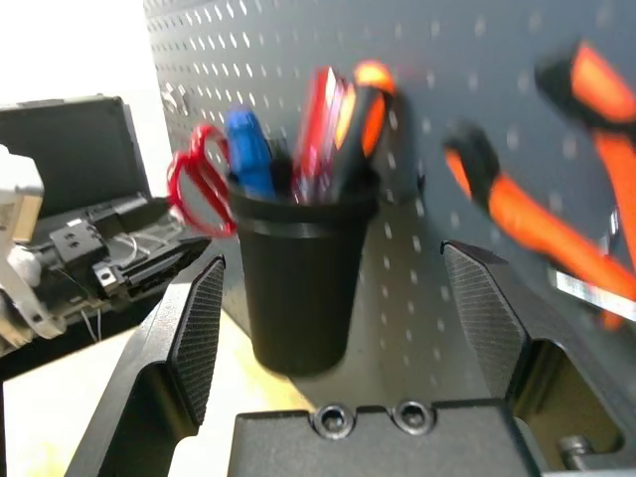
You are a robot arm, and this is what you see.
distance camera pixel (368, 346) 331mm
distance camera pixel (41, 159) 1068mm
distance camera pixel (389, 379) 324mm
distance camera pixel (397, 396) 325mm
